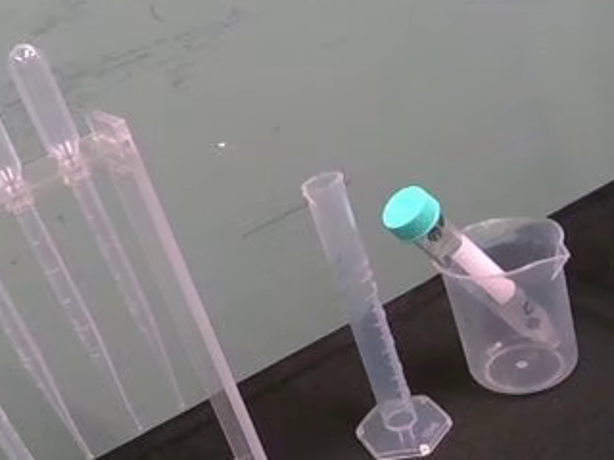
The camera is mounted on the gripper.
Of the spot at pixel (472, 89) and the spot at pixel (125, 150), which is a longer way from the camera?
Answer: the spot at pixel (472, 89)
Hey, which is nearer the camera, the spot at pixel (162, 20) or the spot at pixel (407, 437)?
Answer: the spot at pixel (407, 437)
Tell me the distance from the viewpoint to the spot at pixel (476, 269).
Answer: 32.4 cm
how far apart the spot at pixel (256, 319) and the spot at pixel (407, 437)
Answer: 37.7 cm
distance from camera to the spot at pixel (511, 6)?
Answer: 72.7 cm
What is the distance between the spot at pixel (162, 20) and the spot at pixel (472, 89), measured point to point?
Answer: 29.9 cm
